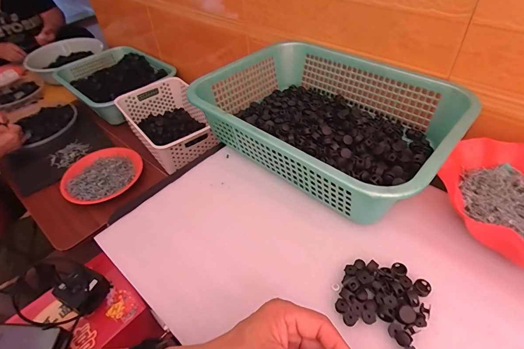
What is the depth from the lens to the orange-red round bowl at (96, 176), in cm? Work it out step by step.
Edges: (61, 193), (141, 158)
Real size parallel to the image plane ≈ 23.0 cm
Size in pixels = √((141 - 61)² + (193 - 158)²) = 87 px
Focal length ≈ 310 px
Distance = focal length · real size / size in pixels = 310 · 23.0 / 87 = 82.0 cm
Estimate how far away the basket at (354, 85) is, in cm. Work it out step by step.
Edges: (216, 69), (421, 191)
Real size parallel to the image plane ≈ 39.6 cm
Size in pixels = √((421 - 216)² + (191 - 69)²) = 239 px
Distance = focal length · real size / size in pixels = 310 · 39.6 / 239 = 51.4 cm
